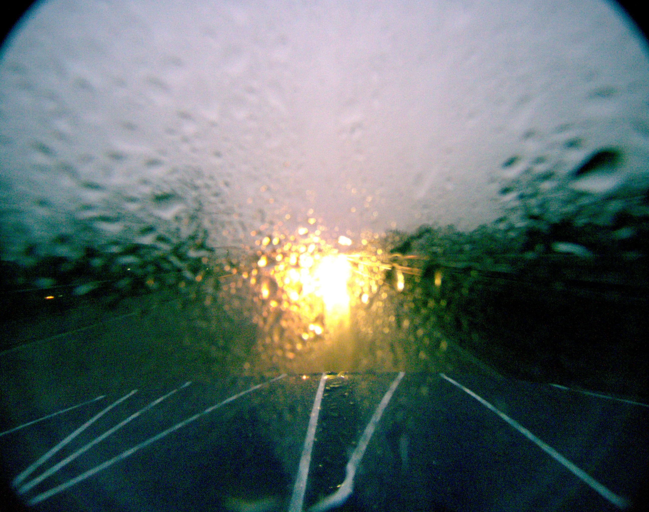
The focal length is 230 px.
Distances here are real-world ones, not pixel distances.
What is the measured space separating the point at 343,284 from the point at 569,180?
22778 millimetres

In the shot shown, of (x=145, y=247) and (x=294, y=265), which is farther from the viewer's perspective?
(x=294, y=265)

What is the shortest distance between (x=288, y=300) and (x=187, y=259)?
18322 millimetres

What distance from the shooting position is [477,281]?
20.9ft

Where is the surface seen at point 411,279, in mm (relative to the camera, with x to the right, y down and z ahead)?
(4261, 1046, 11395)

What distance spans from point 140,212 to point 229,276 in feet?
26.9

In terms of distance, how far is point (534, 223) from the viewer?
76.0 ft

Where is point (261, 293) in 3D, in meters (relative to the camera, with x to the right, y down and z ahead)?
(-2.96, 1.59, 10.51)

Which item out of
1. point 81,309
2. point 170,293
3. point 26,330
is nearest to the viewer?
point 26,330

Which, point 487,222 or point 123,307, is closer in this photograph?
point 123,307

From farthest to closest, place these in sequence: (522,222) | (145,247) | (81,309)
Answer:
(522,222), (145,247), (81,309)

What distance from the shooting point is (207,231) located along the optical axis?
23.2 meters

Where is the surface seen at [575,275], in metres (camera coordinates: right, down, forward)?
(3.93, 0.27, 3.59)

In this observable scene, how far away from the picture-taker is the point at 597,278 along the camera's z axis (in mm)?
3304

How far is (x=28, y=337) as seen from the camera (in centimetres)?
536

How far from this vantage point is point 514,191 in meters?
23.8

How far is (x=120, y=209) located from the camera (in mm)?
16137

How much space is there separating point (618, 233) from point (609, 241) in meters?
3.14

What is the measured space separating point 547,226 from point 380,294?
940 inches

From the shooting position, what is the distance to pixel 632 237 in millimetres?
16145

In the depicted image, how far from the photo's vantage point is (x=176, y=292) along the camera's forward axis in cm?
1171

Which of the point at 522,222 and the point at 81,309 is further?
the point at 522,222

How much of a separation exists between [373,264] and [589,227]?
25.9m
